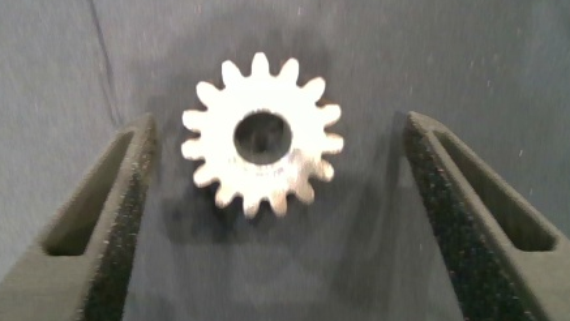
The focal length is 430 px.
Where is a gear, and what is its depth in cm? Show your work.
Pixel: (262, 144)
Opposite edges: (258, 54), (264, 198)
Size in the image = √((264 − 258)² + (198 − 54)²) = 144 px
Real size ≈ 3.7 cm
Distance = focal length × real size / size in the image = 430 × 3.7 / 144 = 11.0 cm
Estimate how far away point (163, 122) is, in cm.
13.2
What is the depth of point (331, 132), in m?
0.132
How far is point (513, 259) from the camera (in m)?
0.075
